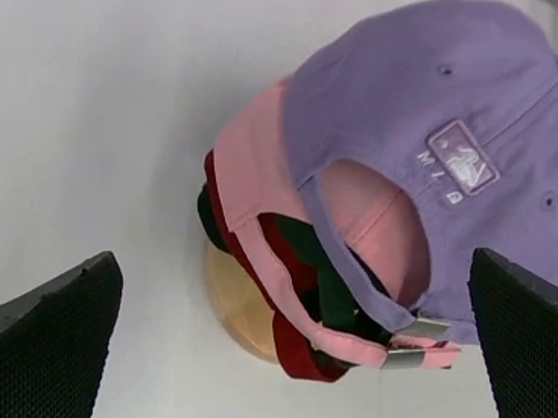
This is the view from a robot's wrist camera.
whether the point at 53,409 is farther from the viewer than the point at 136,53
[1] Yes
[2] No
2

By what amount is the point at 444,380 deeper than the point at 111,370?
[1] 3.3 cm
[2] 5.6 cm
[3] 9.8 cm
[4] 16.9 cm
3

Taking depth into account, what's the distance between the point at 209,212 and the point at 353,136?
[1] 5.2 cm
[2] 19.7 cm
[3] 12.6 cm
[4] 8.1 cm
3

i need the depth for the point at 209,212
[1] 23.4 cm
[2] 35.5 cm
2

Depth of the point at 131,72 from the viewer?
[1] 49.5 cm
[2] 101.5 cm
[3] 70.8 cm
1

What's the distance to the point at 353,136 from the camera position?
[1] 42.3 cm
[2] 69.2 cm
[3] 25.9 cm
3

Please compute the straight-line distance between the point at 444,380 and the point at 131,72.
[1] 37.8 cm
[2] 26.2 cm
1

